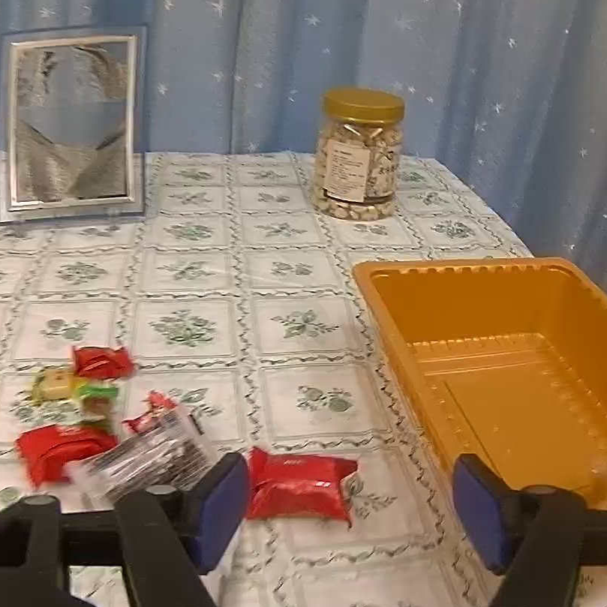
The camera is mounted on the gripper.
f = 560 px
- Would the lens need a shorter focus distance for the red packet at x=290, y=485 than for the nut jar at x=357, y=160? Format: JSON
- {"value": "yes"}
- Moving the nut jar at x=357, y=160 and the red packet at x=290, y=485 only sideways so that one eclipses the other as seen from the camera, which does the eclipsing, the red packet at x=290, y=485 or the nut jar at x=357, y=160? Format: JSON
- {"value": "the red packet"}
